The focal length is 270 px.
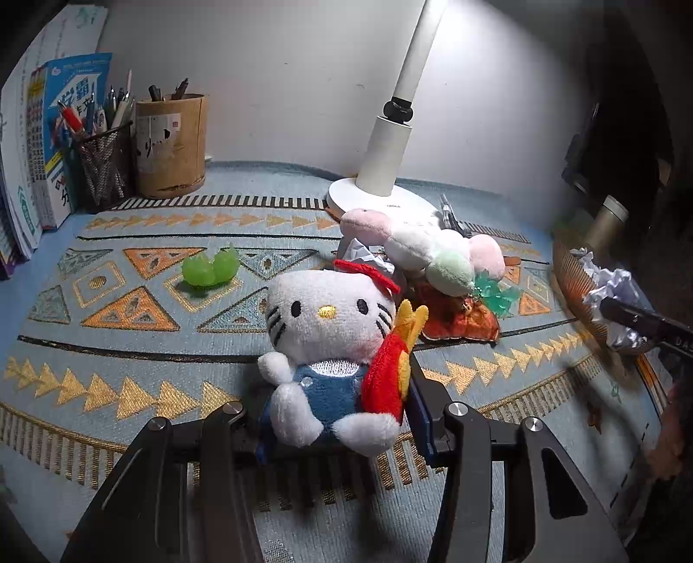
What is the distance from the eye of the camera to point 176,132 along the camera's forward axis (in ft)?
0.691

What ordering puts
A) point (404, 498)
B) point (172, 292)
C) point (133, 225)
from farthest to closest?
point (133, 225) > point (172, 292) > point (404, 498)

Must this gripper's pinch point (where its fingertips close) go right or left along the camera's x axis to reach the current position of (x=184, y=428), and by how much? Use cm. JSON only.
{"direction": "left", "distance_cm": 5.2}

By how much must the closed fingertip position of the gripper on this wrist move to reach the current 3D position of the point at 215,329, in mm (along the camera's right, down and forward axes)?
(-83, -9, 27)

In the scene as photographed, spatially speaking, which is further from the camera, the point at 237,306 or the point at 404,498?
the point at 237,306

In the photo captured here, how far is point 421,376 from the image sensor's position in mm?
96

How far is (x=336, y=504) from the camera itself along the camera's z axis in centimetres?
9.9

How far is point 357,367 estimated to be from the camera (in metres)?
0.095

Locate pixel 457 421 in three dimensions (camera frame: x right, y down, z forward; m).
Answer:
(0.035, 0.041, 0.069)

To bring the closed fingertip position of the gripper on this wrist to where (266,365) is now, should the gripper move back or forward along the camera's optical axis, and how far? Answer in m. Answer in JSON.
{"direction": "back", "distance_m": 0.038}

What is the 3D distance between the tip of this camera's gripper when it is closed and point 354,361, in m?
0.035

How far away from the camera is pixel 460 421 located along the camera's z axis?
0.069 metres

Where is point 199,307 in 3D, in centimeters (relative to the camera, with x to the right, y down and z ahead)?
(-10.0, 1.3, 16.6)

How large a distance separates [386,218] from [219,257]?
5.00 inches

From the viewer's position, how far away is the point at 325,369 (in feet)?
0.306

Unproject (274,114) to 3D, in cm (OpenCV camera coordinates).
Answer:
(-9.5, -24.1, 30.2)

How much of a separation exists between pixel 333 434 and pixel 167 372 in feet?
0.359

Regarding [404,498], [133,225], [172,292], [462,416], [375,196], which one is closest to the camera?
[462,416]

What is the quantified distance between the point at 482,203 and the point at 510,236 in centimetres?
8.6

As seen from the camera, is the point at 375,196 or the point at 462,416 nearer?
the point at 462,416

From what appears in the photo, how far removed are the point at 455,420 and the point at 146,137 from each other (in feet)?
1.161

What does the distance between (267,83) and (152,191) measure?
0.673ft

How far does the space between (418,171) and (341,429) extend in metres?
0.428

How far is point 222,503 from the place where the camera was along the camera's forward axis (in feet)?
0.131

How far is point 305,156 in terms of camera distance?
0.357 metres

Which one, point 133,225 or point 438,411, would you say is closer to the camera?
point 438,411

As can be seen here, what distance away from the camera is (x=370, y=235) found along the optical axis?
7.35 inches
